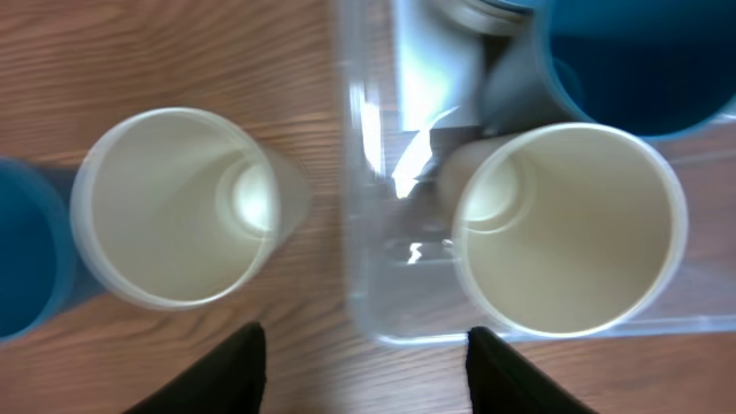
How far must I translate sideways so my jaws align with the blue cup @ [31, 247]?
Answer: The left/right displacement of the blue cup @ [31, 247] relative to the tool tip is 8.6 in to the left.
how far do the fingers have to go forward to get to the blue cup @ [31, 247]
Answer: The approach-axis offset between the TCP and the blue cup @ [31, 247] is 5.2 in.
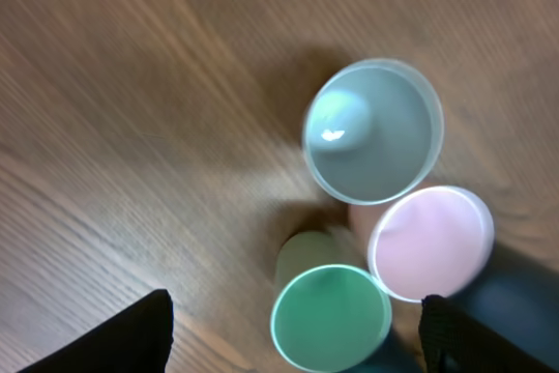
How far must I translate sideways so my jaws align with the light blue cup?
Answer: The left/right displacement of the light blue cup relative to the tool tip is 2.2 in to the right.
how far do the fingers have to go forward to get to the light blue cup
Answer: The approach-axis offset between the TCP and the light blue cup is 7.1 in.
